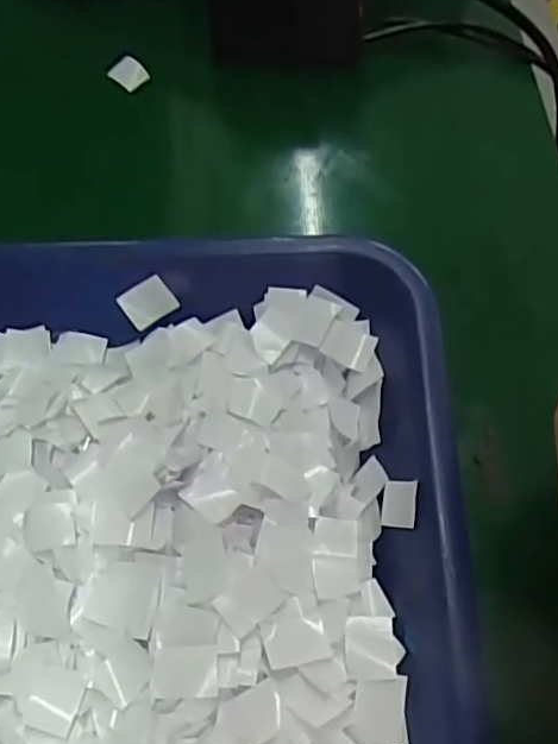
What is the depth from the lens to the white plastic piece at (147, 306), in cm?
26.1
